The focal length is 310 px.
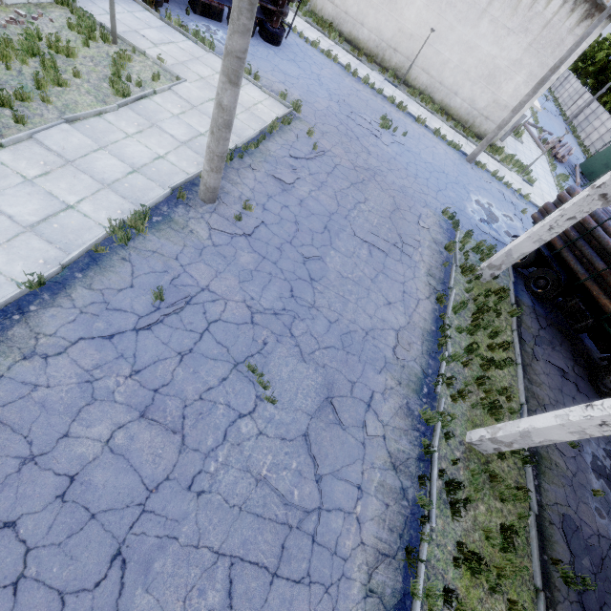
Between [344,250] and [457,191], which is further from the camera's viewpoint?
[457,191]

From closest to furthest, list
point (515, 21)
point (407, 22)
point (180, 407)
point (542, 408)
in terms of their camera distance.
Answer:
point (180, 407) < point (542, 408) < point (515, 21) < point (407, 22)

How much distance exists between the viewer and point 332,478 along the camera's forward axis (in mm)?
6023

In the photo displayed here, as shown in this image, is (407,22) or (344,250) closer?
(344,250)

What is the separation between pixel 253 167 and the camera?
32.9 ft

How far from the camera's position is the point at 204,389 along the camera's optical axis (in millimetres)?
5945

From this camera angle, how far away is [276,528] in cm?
526

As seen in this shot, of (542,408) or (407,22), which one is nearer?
(542,408)

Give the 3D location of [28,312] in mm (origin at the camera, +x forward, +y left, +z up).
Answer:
(5414, 4915, -127)

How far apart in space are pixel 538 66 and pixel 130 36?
75.6 ft

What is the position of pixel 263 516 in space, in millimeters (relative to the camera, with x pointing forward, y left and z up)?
(5277, 734, -3636)

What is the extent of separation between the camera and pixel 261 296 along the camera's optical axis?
300 inches

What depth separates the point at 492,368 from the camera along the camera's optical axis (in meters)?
9.40

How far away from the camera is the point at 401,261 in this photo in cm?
1081

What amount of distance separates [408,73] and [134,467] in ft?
87.1

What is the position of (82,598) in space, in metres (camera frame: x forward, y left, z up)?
(4.01, 2.92, -3.84)

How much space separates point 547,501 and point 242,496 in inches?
316

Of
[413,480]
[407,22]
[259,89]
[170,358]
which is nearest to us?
[170,358]

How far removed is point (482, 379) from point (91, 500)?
9.34 meters

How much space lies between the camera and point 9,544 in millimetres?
3990

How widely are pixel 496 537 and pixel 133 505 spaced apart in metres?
7.23

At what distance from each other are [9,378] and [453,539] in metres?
8.83

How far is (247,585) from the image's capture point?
4.73m
